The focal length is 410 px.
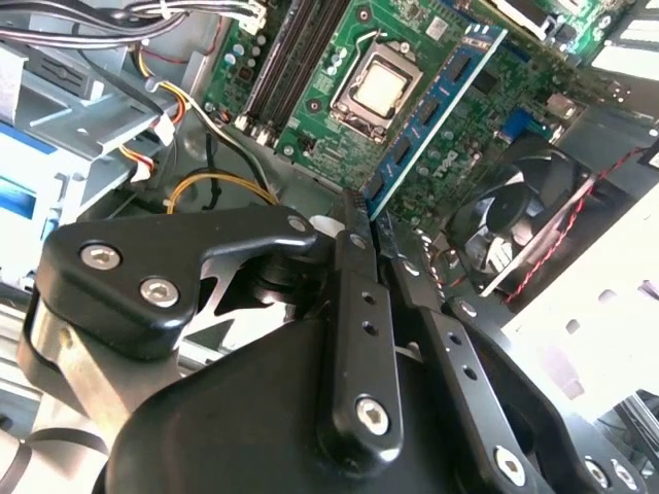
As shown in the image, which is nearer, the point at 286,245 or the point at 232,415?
the point at 232,415

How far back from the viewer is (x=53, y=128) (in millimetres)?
208

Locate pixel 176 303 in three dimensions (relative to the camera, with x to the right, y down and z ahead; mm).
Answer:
(-28, 11, 74)

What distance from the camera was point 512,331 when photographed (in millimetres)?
239

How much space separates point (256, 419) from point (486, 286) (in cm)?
20.7

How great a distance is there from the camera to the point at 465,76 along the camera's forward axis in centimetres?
13.9

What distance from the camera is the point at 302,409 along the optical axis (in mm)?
70

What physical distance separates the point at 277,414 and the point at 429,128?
0.380 feet

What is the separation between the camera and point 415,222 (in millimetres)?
378

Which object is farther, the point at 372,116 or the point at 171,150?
the point at 171,150

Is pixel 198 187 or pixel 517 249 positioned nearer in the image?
pixel 517 249

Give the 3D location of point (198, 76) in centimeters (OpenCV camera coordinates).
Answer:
(-10.5, -13.5, 32.6)

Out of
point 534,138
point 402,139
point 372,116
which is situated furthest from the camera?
point 372,116

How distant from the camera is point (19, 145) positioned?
190 millimetres

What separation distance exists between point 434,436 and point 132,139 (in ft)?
1.089

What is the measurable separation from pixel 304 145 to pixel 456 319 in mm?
260

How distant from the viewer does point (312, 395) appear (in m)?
0.073

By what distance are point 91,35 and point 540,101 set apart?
0.317 m

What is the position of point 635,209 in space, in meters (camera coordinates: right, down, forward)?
(0.151, -0.017, 0.198)

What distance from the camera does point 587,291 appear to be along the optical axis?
423 mm

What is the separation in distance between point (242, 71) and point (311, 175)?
0.103m

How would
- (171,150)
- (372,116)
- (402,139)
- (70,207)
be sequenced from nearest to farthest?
1. (402,139)
2. (70,207)
3. (372,116)
4. (171,150)

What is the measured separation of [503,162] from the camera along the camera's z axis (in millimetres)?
294
